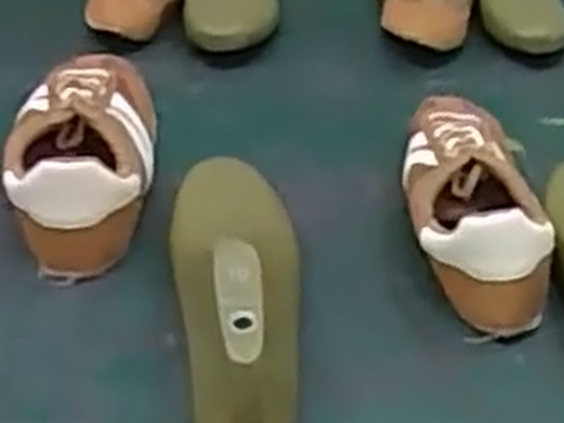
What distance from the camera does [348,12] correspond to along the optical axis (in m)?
1.118

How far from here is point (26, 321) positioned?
753mm

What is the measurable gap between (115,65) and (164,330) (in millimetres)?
271

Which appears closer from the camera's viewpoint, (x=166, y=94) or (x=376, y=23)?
(x=166, y=94)

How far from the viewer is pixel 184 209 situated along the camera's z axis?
31.27 inches

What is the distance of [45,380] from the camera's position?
71.8 centimetres

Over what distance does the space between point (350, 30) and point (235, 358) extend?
1.773ft

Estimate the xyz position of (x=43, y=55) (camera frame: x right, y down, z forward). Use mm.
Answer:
(-213, -141, 1020)

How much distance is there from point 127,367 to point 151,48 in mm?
399

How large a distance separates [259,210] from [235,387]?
16.3cm

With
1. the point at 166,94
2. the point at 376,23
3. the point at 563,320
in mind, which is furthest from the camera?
the point at 376,23

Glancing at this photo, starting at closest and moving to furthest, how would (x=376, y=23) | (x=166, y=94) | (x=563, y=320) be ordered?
(x=563, y=320), (x=166, y=94), (x=376, y=23)

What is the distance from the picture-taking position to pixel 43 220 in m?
0.783

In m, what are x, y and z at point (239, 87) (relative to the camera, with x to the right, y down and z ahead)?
(-0.038, -0.113, 1.016)

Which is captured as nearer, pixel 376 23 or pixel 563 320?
pixel 563 320

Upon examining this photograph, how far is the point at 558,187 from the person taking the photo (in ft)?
2.762

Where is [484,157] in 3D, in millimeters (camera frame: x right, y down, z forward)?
(148, -39, 815)

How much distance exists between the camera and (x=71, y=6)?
3.606ft

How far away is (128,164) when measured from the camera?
0.825m

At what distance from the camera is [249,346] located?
63.3cm

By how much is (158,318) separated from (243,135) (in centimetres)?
21.3

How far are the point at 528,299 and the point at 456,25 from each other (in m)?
0.397
